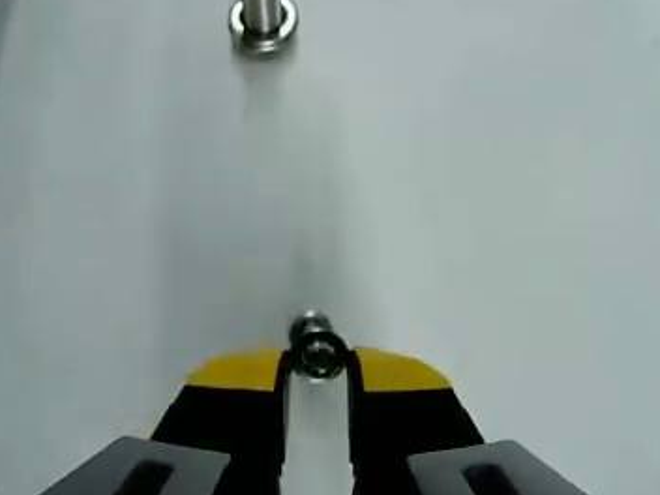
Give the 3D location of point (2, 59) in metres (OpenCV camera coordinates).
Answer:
(-0.212, -0.111, 0.170)

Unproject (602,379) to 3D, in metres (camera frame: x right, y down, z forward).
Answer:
(0.170, 0.091, 0.199)

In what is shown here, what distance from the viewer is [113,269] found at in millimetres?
174

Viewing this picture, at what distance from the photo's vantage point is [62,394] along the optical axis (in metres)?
0.167

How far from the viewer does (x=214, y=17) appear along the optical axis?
18.6cm

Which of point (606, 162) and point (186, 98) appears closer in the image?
point (186, 98)

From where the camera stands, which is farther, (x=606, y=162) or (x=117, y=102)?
(x=606, y=162)

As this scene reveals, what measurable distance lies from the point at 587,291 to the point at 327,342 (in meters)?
0.168

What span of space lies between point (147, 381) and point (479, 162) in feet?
0.659

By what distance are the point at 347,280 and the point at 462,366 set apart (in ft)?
0.245

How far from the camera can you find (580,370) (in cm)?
19.7

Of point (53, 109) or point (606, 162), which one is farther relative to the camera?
point (606, 162)

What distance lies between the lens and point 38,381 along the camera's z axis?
166 mm

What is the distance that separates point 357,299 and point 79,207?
0.146 m

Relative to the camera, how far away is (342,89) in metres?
0.191

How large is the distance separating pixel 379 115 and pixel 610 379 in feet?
0.722

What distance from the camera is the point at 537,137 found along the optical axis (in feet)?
0.661

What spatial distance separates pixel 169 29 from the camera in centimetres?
18.3

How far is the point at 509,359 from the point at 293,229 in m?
0.132

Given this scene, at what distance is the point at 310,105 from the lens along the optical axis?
0.619ft

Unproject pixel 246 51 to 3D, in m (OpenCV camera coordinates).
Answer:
(-0.043, -0.101, 0.186)
